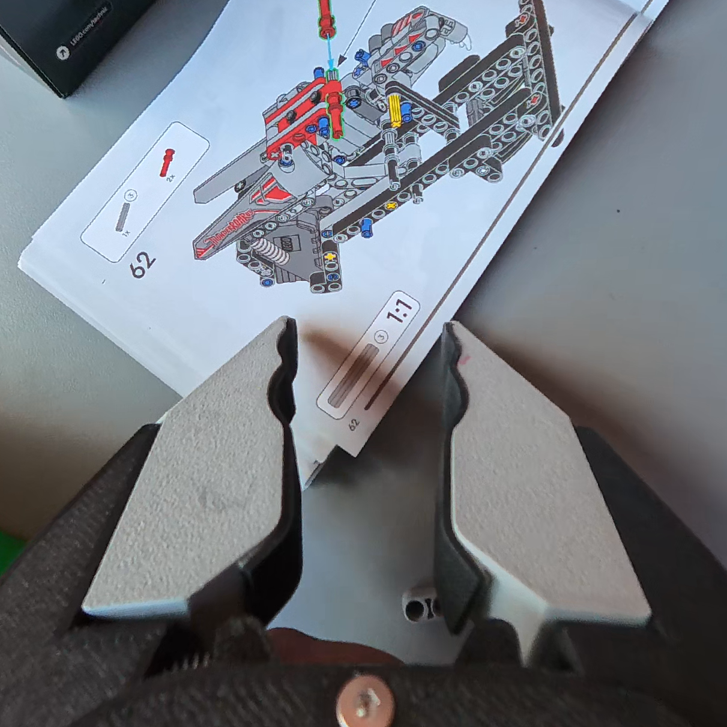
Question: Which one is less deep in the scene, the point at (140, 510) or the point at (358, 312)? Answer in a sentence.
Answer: In the depth comparison of the point at (140, 510) and the point at (358, 312), the closer one is the point at (140, 510).

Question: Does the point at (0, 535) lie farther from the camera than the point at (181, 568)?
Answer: yes

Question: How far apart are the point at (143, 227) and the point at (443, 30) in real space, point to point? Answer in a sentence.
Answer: The 3D distance between the point at (143, 227) and the point at (443, 30) comes to 12.0 cm.

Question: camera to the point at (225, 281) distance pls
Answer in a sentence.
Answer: In camera coordinates, the point at (225, 281) has a depth of 16.4 cm.

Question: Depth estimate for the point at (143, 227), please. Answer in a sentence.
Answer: The distance from the camera to the point at (143, 227) is 16.9 cm.

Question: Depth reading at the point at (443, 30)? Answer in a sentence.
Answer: The camera is separated from the point at (443, 30) by 16.1 cm.

